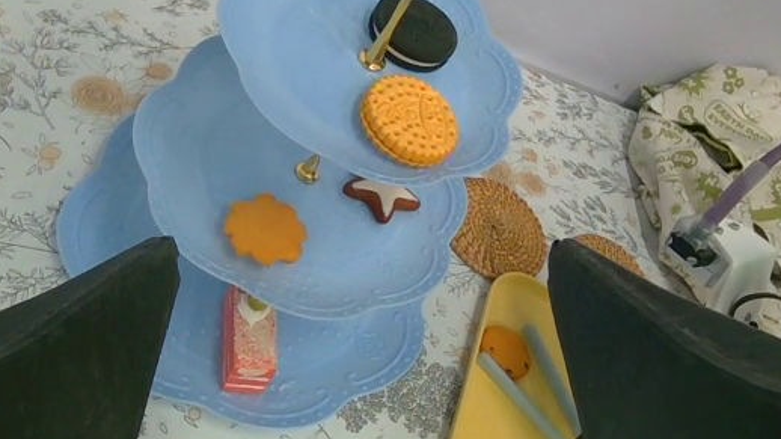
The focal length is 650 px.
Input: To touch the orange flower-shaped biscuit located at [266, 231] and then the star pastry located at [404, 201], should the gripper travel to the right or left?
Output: right
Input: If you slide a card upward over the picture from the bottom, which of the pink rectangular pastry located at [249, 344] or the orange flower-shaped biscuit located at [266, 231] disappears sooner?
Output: the pink rectangular pastry
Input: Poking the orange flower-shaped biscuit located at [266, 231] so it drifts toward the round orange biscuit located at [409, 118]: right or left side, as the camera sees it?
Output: left
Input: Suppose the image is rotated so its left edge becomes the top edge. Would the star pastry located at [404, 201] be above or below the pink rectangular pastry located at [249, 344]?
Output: below
